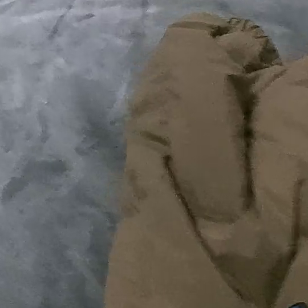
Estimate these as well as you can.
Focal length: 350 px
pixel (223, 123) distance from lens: 19 cm
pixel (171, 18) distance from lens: 37 cm
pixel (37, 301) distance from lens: 16 cm
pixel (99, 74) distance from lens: 30 cm
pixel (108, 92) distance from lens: 28 cm
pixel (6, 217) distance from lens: 20 cm
